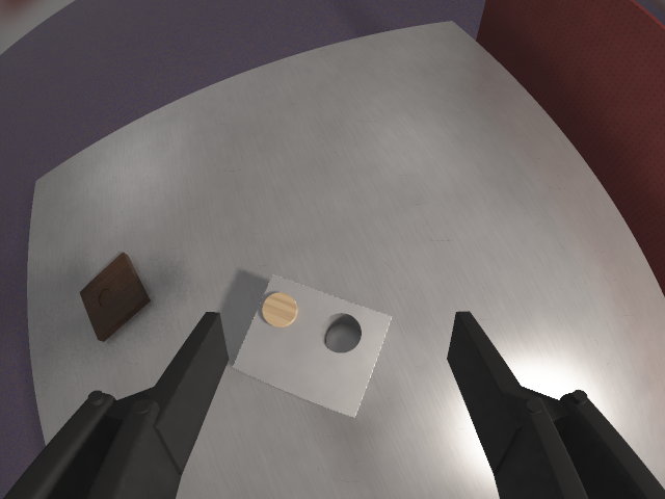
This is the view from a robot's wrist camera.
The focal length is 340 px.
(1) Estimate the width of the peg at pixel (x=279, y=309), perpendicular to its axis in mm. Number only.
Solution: 29
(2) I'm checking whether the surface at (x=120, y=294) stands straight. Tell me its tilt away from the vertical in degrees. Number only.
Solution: 90
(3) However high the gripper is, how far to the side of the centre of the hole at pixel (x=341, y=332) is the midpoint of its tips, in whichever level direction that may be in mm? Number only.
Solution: 26
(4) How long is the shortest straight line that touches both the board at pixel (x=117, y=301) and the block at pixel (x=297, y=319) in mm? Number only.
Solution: 140
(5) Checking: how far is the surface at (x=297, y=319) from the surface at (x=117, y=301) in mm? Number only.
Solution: 223
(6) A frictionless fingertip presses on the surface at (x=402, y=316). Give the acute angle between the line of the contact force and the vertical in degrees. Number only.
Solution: 0
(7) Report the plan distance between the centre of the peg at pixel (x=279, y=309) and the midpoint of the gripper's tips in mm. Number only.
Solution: 72
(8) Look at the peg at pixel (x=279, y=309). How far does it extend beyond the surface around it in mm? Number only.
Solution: 6
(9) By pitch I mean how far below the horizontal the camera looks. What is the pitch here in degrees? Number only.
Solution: 67
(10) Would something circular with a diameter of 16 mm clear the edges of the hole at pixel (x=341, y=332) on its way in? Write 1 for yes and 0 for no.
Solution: 1
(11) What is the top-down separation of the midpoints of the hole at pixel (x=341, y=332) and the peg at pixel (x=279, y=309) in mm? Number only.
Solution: 54
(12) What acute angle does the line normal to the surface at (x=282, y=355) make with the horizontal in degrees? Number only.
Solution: 90
